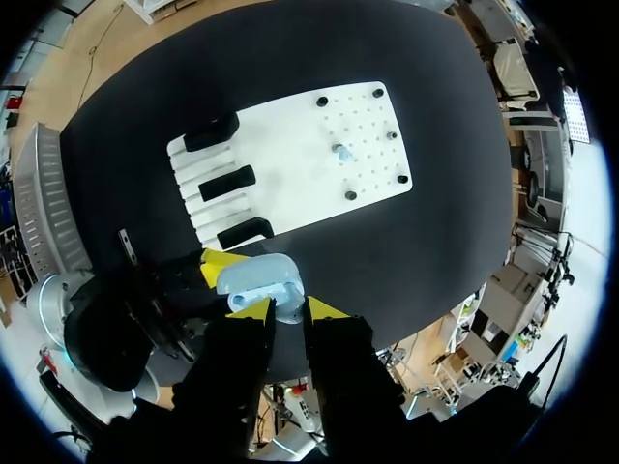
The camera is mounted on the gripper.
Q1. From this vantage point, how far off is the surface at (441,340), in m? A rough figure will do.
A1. around 1.31 m

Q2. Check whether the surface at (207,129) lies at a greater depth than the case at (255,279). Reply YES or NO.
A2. YES

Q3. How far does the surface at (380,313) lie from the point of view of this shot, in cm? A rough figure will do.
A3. around 32 cm

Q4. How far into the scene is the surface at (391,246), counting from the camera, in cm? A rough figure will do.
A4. around 28 cm

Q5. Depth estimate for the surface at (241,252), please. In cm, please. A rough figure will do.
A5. around 26 cm

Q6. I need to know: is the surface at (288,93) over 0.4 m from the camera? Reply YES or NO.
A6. NO

